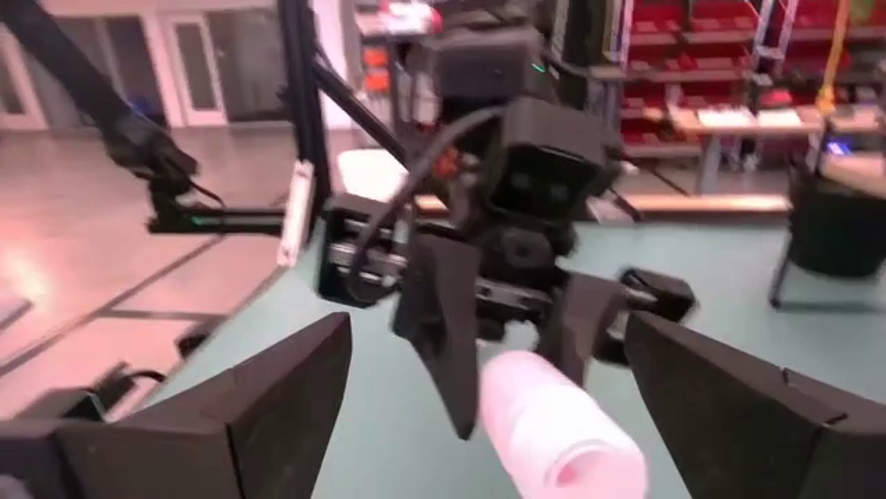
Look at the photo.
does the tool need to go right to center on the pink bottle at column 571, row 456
yes

